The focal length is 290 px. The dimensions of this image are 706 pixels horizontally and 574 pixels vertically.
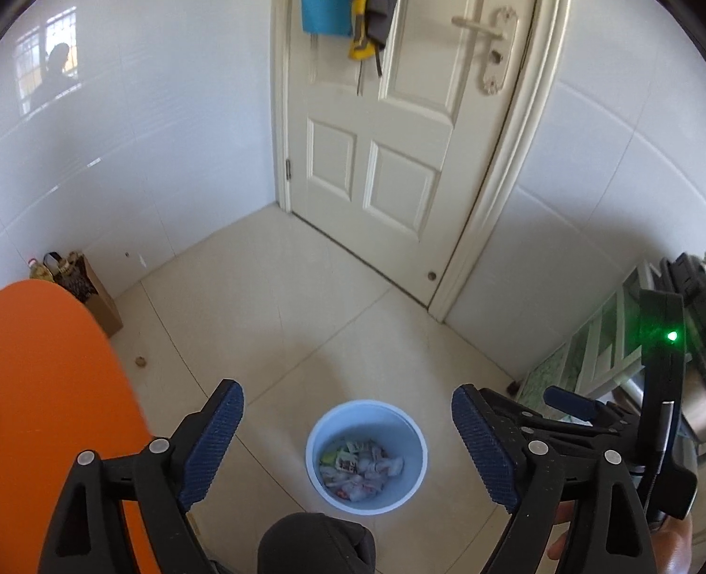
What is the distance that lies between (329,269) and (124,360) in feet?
2.95

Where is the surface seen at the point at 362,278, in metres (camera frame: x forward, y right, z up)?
(1.162, 0.037, 0.032)

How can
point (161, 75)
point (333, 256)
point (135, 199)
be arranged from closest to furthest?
point (161, 75) < point (135, 199) < point (333, 256)

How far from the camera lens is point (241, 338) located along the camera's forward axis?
954 mm

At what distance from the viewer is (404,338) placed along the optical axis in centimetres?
102.4

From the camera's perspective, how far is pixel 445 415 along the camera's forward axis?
2.838 ft

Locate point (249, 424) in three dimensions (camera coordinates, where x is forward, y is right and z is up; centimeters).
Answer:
(78.3, -31.3, -41.9)

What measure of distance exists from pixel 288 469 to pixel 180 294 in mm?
774

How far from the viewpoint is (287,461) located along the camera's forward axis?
0.73 m

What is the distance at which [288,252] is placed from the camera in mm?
1209

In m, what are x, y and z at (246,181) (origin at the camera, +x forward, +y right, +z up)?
(1.166, -0.462, 0.465)

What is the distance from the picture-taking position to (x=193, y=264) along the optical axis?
111.8 cm

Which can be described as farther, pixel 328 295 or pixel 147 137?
pixel 328 295

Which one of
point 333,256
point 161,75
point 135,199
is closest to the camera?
point 161,75

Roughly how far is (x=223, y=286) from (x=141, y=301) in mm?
375

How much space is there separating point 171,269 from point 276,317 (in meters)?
0.54

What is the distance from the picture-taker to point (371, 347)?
3.250 feet

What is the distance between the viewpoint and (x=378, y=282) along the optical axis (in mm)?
1159

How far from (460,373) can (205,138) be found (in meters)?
1.26

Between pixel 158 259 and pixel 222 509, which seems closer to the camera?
pixel 222 509

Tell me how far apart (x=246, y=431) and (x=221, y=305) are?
478mm

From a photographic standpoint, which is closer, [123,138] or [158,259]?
[123,138]

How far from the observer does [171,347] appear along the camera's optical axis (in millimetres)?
893
